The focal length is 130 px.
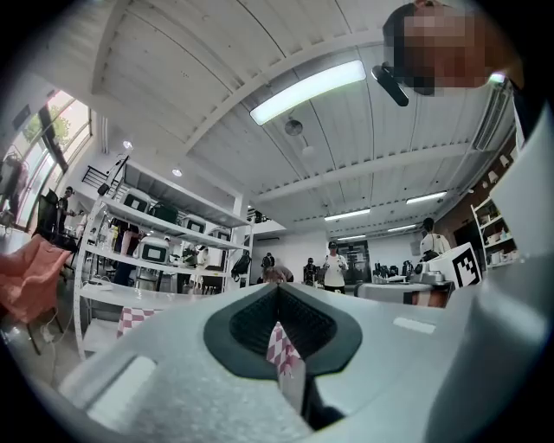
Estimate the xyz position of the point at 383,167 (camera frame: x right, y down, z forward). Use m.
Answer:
(1.968, -0.995, 1.912)

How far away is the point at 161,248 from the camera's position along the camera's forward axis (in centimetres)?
104.0

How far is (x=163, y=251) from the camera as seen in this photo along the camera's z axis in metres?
1.049

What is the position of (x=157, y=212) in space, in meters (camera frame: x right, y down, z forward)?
(-1.274, -0.097, 1.124)

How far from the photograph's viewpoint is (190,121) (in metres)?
1.462

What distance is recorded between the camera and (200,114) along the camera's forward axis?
1.394 meters

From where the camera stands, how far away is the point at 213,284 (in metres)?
2.287

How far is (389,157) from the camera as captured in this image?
6.065 feet

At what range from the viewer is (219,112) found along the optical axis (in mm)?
1303

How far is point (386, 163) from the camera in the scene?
188.2 centimetres

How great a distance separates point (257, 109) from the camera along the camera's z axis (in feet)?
3.660
